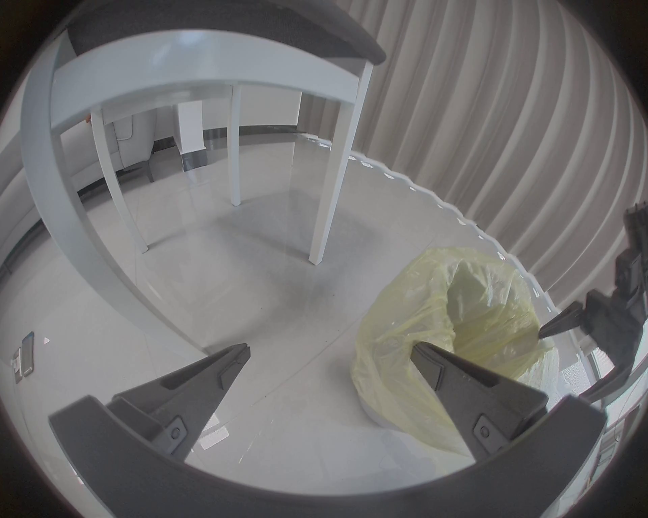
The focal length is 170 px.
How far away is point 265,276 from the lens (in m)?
0.401

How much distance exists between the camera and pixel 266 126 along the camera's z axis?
140.4 cm

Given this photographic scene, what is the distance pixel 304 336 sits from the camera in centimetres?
32.8

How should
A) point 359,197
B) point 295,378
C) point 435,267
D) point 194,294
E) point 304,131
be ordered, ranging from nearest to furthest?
point 435,267
point 295,378
point 194,294
point 359,197
point 304,131

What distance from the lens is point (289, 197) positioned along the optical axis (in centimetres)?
66.3

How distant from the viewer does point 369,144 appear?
3.959ft

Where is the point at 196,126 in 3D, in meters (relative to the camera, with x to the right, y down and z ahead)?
(-0.632, -0.663, 0.611)

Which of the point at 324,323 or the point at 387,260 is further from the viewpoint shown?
the point at 387,260

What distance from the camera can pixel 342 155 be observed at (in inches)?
10.39

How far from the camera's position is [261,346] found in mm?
297

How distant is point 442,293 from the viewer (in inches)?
5.05

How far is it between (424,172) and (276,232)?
3.613 ft

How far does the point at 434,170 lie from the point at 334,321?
121.7cm

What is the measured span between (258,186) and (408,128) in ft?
3.464

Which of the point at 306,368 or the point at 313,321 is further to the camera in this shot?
the point at 313,321

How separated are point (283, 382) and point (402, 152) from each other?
55.63 inches

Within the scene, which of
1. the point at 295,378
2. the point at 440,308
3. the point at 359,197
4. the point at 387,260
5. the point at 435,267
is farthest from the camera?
the point at 359,197

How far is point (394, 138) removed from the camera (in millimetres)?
1077

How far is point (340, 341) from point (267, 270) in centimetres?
23.4

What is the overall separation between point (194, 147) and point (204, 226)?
59.2 centimetres

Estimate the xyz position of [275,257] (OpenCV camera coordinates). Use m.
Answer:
(-0.126, -0.007, 0.446)

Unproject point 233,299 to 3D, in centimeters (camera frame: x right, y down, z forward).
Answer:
(-19.4, 8.5, 34.6)

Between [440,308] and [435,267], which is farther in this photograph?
[435,267]
